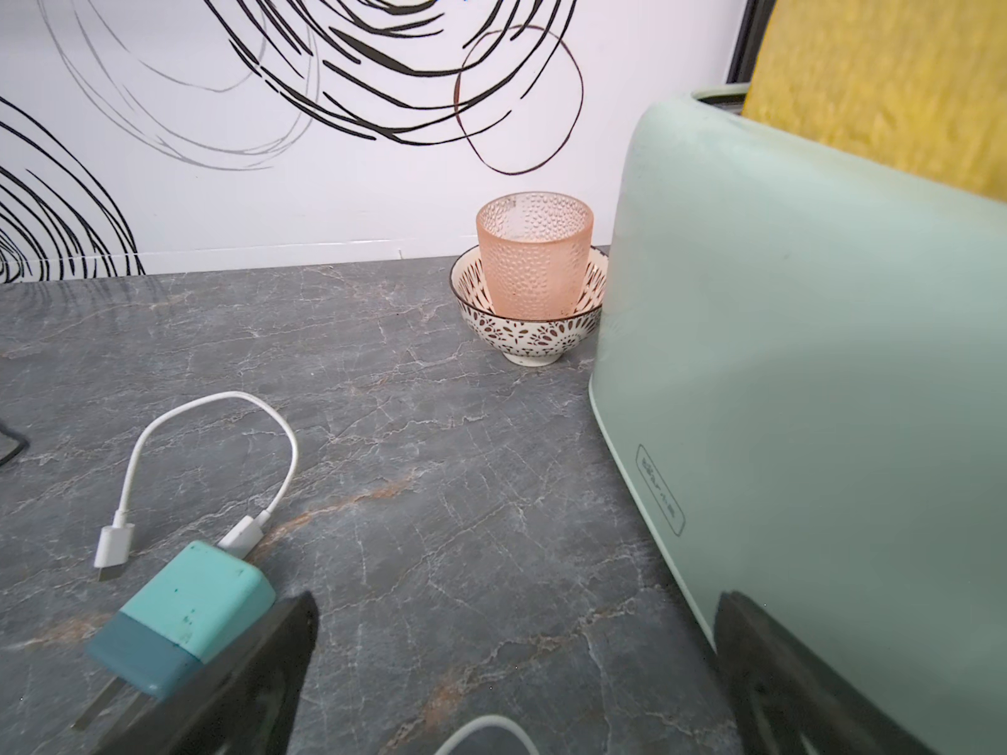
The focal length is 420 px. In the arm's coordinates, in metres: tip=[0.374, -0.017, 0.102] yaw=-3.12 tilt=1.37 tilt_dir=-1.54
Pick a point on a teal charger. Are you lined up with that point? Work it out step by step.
Teal charger: pixel (185, 608)
Spot straight below the gripper: (526, 744)
Offset right in the picture ≈ -0.130 m
Offset up in the picture ≈ 0.032 m
Picture right, in the arm's axes = (cos(yaw), sin(yaw)) = (cos(-3.12), sin(-3.12)) = (-1.000, -0.022)
Picture up, in the arm's axes = (-sin(yaw), cos(yaw)) = (0.022, -1.000)
Move = offset right × picture right + offset up × picture up = -0.130 × (-1.000, -0.022) + 0.032 × (0.022, -1.000) = (0.131, -0.029) m
Target = tip + move = (0.374, -0.017) + (0.131, -0.029) = (0.505, -0.046) m
Length of the move = √(0.131² + (-0.029)²) = 0.134 m
Lined up (within 0.02 m)? 0.134 ≥ 0.02, so no
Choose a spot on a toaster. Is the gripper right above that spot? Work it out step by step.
Toaster: pixel (871, 392)
Spot straight below the gripper: (526, 744)
Offset right in the picture ≈ 0.079 m
Offset up in the picture ≈ 0.026 m
Picture right, in the arm's axes = (cos(yaw), sin(yaw)) = (cos(-3.12), sin(-3.12)) = (-1.000, -0.022)
Picture up, in the arm's axes = (-sin(yaw), cos(yaw)) = (0.022, -1.000)
Move = offset right × picture right + offset up × picture up = 0.079 × (-1.000, -0.022) + 0.026 × (0.022, -1.000) = (-0.078, -0.028) m
Target = tip + move = (0.374, -0.017) + (-0.078, -0.028) = (0.296, -0.045) m
Length of the move = √((-0.078)² + (-0.028)²) = 0.083 m
Lined up (within 0.02 m)? 0.083 ≥ 0.02, so no
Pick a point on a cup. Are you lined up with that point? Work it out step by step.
Cup: pixel (534, 274)
Spot straight below the gripper: (526, 744)
Offset right in the picture ≈ 0.010 m
Offset up in the picture ≈ 0.187 m
Picture right, in the arm's axes = (cos(yaw), sin(yaw)) = (cos(-3.12), sin(-3.12)) = (-1.000, -0.022)
Picture up, in the arm's axes = (-sin(yaw), cos(yaw)) = (0.022, -1.000)
Move = offset right × picture right + offset up × picture up = 0.010 × (-1.000, -0.022) + 0.187 × (0.022, -1.000) = (-0.006, -0.187) m
Target = tip + move = (0.374, -0.017) + (-0.006, -0.187) = (0.368, -0.204) m
Length of the move = √((-0.006)² + (-0.187)²) = 0.187 m
Lined up (within 0.02 m)? 0.187 ≥ 0.02, so no
